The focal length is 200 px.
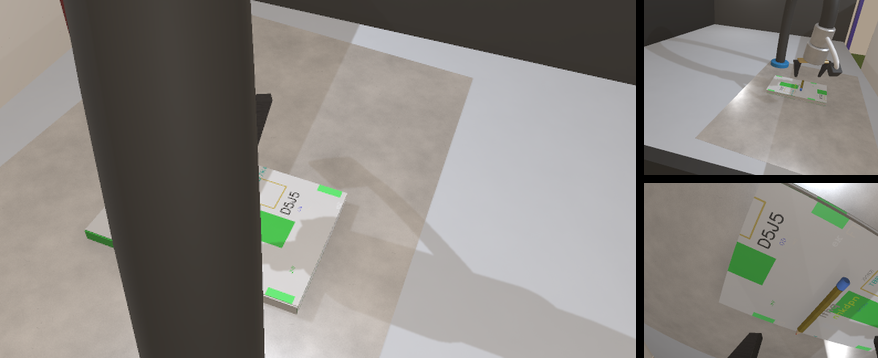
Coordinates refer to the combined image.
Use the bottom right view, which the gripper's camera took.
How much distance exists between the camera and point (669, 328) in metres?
0.33

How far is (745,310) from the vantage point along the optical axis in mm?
213

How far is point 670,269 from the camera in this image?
0.22m

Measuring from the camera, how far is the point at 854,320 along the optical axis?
0.19m

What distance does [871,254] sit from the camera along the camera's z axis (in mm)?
133

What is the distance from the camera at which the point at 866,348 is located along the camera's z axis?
223 mm

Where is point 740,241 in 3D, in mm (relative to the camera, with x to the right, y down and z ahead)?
(-17, -22, 155)

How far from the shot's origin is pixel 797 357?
29.4 cm

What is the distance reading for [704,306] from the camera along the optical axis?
248 mm

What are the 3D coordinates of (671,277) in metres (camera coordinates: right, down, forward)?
(-0.112, 0.009, 0.228)

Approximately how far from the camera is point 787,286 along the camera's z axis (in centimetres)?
17.5
